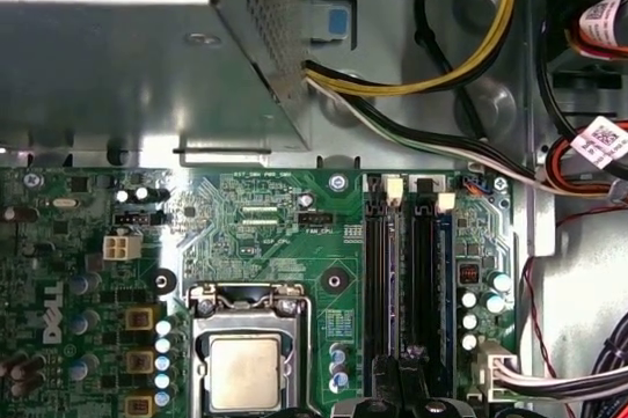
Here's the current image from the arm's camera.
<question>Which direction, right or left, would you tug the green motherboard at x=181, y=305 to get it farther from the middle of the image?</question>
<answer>left</answer>
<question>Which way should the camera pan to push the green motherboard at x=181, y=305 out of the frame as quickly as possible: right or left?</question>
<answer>right</answer>
